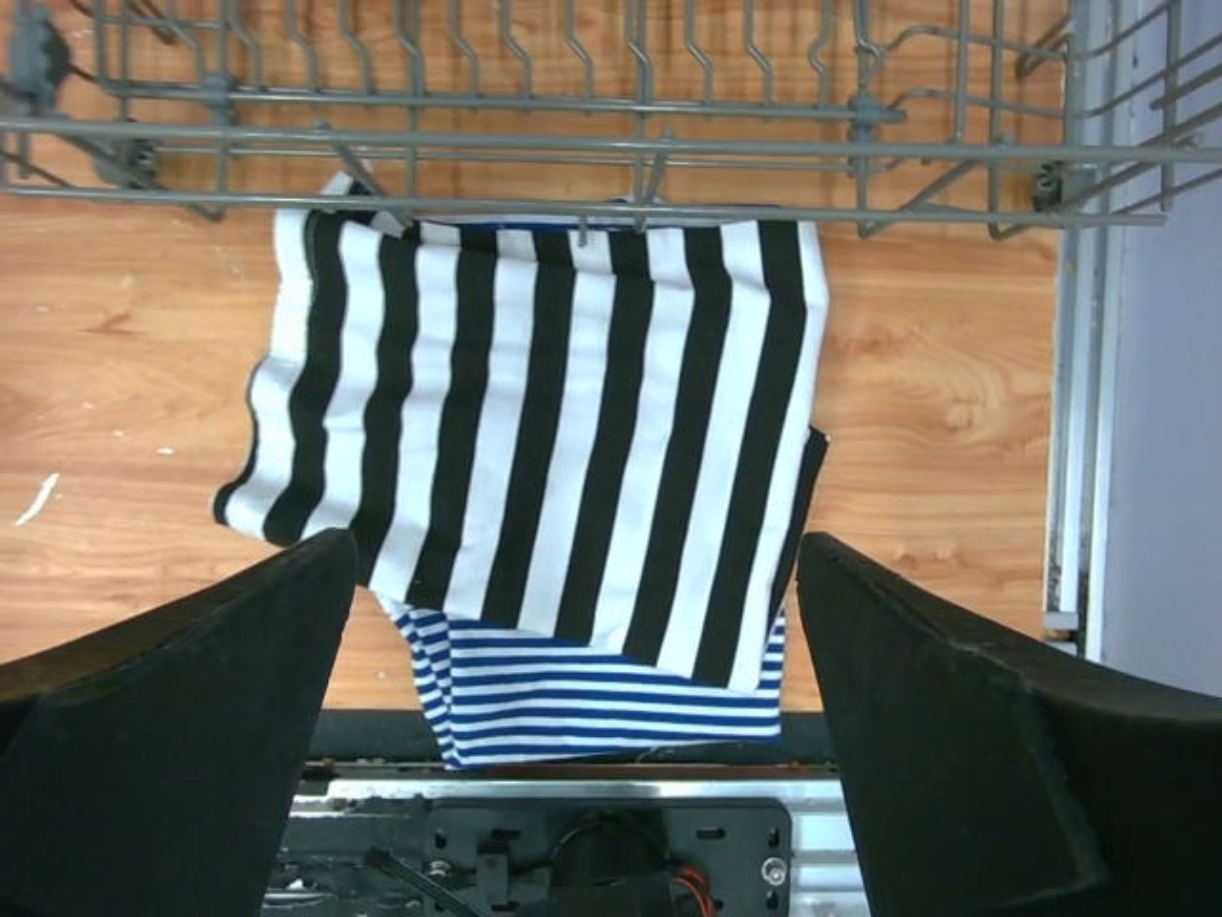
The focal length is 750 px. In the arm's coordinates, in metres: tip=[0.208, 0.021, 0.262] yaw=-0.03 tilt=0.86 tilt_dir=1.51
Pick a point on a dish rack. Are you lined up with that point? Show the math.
Dish rack: at (871, 115)
Spot straight below the gripper: (574, 489)
Gap right in the picture ≈ 0.140 m
Gap up in the picture ≈ 0.179 m
Picture right, in the arm's axes = (cos(yaw), sin(yaw)) = (cos(-0.03), sin(-0.03)) = (1.000, -0.030)
Picture up, in the arm's axes = (-sin(yaw), cos(yaw)) = (0.030, 1.000)
Move = gap right · picture right + gap up · picture up = 0.140 · (1.000, -0.030) + 0.179 · (0.030, 1.000) = (0.145, 0.175) m
Goal = tip + move = (0.208, 0.021) + (0.145, 0.175) = (0.353, 0.196) m
Length of the move = √(0.145² + 0.175²) = 0.227 m
Lined up (within 0.02 m)? 0.227 ≥ 0.02, so no
